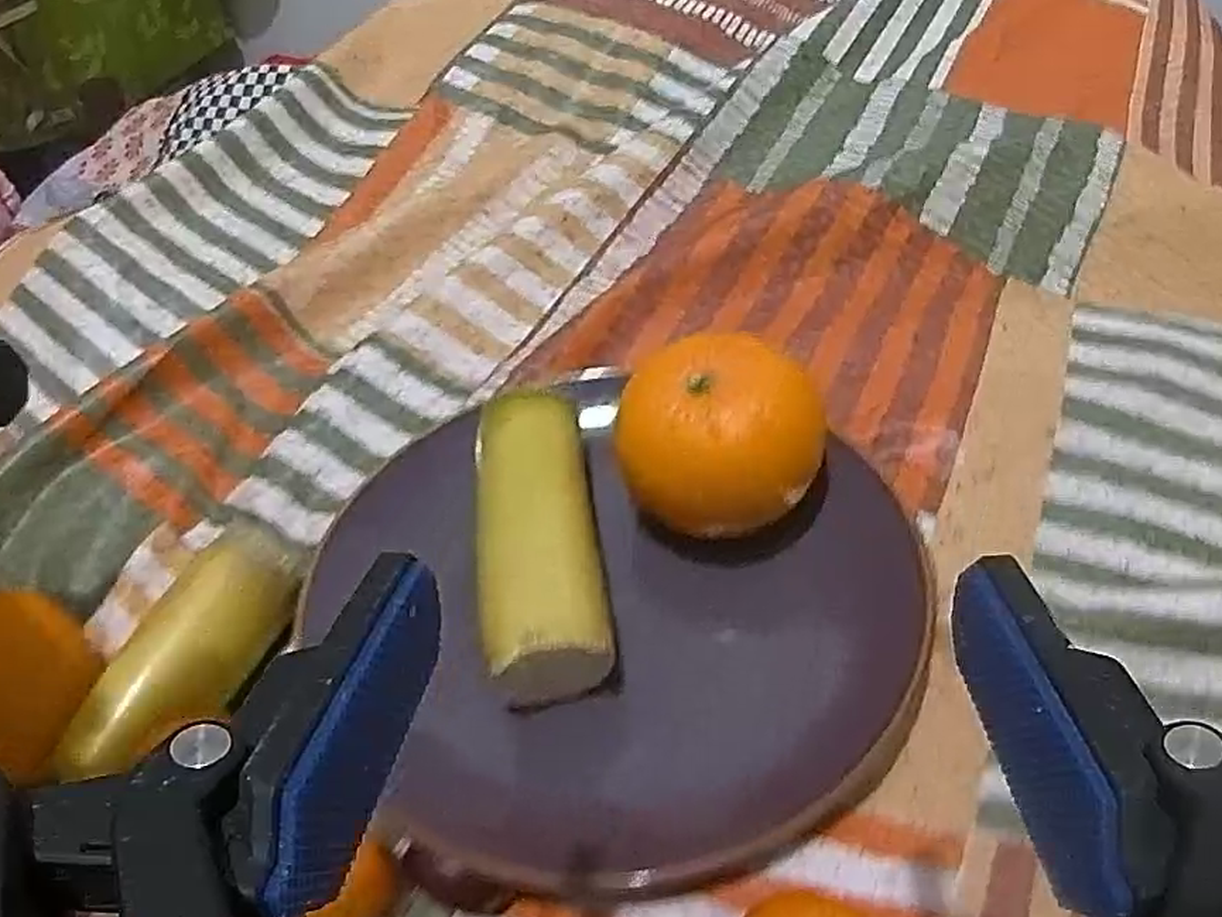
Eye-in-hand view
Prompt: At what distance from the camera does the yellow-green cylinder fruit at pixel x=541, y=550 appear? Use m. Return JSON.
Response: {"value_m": 0.242}

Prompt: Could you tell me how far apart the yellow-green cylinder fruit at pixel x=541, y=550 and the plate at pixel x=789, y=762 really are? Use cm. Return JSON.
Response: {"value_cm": 9.1}

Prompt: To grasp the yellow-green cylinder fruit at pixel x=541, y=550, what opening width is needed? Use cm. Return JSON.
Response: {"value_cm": 3.6}

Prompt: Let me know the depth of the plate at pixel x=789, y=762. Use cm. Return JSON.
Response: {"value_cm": 20.9}

